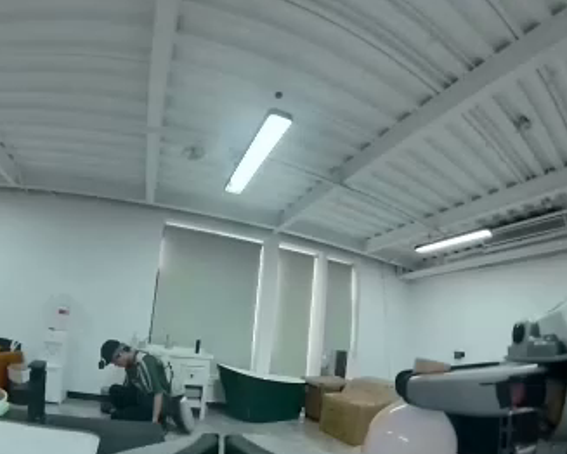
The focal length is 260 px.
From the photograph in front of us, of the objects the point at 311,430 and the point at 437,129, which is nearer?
the point at 437,129

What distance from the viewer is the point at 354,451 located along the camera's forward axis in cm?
211.3

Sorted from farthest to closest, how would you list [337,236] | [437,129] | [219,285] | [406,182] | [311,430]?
[337,236] → [219,285] → [406,182] → [311,430] → [437,129]

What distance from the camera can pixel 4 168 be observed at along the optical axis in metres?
2.196

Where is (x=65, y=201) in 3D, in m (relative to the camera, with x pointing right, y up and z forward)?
(-2.980, 0.557, 3.002)

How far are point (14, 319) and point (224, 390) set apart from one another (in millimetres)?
3069

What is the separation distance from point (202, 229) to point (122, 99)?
220.0 cm

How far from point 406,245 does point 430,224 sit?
1182 mm

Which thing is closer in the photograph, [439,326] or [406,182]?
[406,182]

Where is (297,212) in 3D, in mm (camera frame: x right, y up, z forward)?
(194, 207, 3810)

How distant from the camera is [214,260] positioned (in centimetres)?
382.8

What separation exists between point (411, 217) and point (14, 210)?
543.0 cm

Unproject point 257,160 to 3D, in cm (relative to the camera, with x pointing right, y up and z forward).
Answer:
(-22.0, 60.2, 243.0)

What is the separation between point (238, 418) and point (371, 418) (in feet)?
5.437

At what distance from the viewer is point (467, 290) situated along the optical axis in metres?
4.589

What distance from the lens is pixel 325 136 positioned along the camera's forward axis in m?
2.651

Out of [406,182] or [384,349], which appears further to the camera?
[384,349]

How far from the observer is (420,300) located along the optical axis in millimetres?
5335

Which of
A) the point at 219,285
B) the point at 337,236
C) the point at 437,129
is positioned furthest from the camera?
the point at 337,236

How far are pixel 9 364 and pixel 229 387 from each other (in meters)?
2.885

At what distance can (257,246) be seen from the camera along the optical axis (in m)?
4.264

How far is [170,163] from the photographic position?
118.18 inches

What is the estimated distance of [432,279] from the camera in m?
5.258
